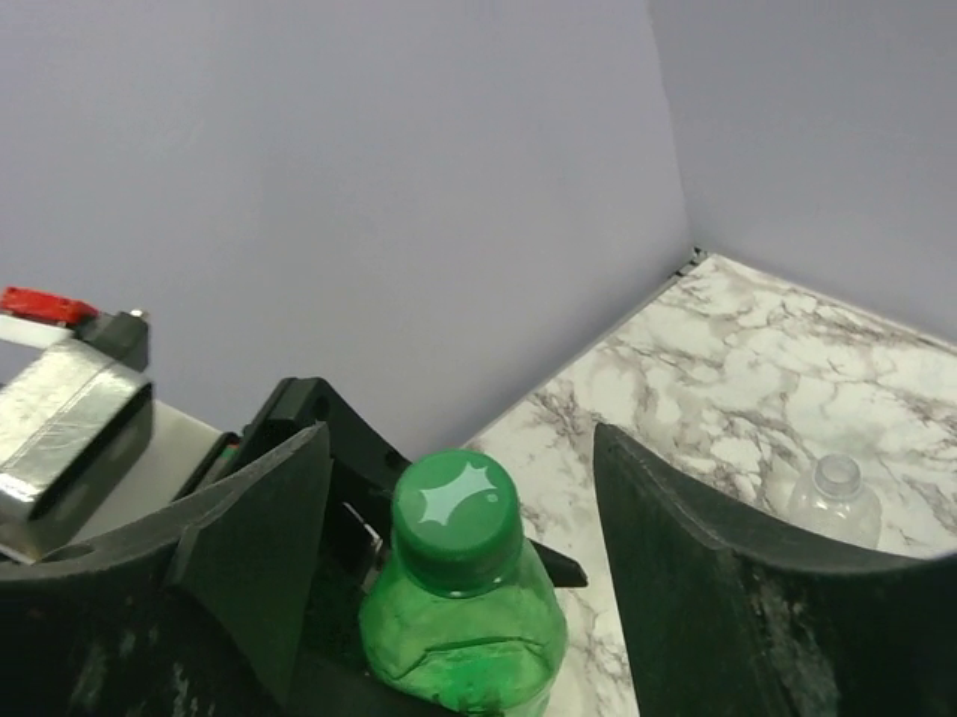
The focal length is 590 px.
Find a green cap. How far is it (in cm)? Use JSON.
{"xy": [456, 522], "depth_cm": 12.9}
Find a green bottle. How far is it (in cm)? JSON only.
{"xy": [464, 628], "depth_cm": 15.5}
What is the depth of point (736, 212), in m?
0.819
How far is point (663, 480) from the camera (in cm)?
10.2
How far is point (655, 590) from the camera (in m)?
0.091
